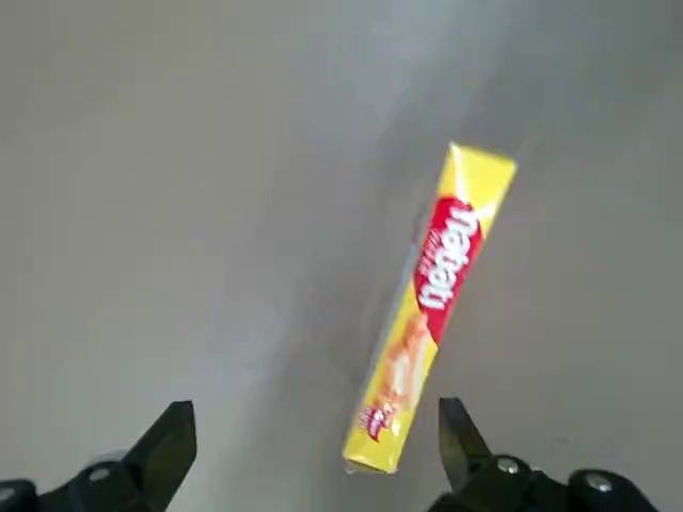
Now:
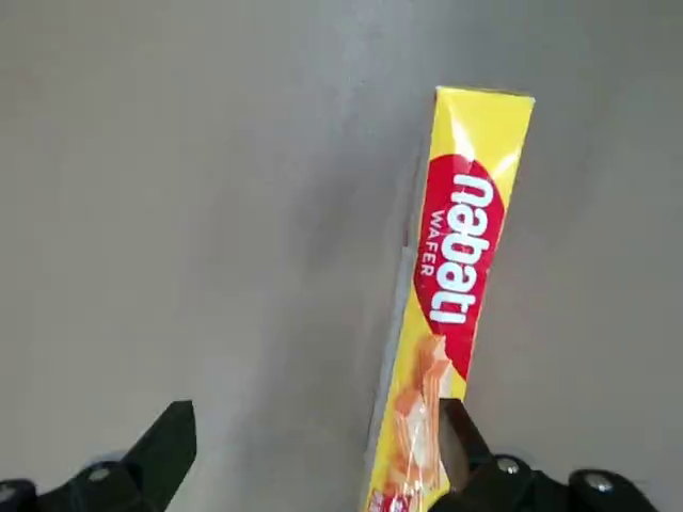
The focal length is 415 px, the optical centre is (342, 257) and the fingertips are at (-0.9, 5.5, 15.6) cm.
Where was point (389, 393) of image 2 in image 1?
[384, 347]
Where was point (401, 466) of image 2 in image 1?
[385, 392]
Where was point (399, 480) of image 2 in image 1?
[383, 400]
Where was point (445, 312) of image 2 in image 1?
[431, 299]
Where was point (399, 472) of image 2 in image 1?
[384, 395]
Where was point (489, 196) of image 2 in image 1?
[473, 228]
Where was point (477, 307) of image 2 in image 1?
[453, 300]
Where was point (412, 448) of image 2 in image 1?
[394, 382]
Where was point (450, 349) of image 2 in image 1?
[430, 324]
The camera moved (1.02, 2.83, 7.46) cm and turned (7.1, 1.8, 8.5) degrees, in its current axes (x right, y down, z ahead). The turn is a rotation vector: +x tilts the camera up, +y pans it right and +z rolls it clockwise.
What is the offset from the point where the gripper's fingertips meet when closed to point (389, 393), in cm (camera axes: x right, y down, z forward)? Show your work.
Match in image 1: (384, 347)
Lens distortion: small
With the camera's turn undone = (384, 347) rotated by (-7.1, -1.8, -8.5) degrees = (389, 395)
Parallax in y = 395 - 393 = 2 px, too small to triangulate
Estimated depth ≈ 16.0 cm
Right of the camera = (x - centre x) × depth / focal length = (389 - 342) × 16.0 / 415 = 1.8 cm
Down from the camera = (y - centre y) × depth / focal length = (393 - 257) × 16.0 / 415 = 5.2 cm
From the fingertips = (right, down, depth) - fingertips = (1.8, 5.2, 16.0) - (-0.9, 5.5, 15.6) = (2.7, -0.3, 0.4) cm
Would closing now pinch that exact spot? maybe
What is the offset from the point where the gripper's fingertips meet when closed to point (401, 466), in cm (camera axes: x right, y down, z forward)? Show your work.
Match in image 1: (385, 392)
Lens distortion: small, but the shift is too small to rely on once the turn is undone
Estimated depth ≈ 15.6 cm
Right of the camera = (x - centre x) × depth / focal length = (401 - 342) × 15.6 / 415 = 2.2 cm
Down from the camera = (y - centre y) × depth / focal length = (466 - 257) × 15.6 / 415 = 7.9 cm
From the fingertips = (right, down, depth) - fingertips = (2.2, 7.9, 15.6) - (-0.9, 5.5, 15.6) = (3.1, 2.4, 0.0) cm
Would closing now pinch that exact spot? no
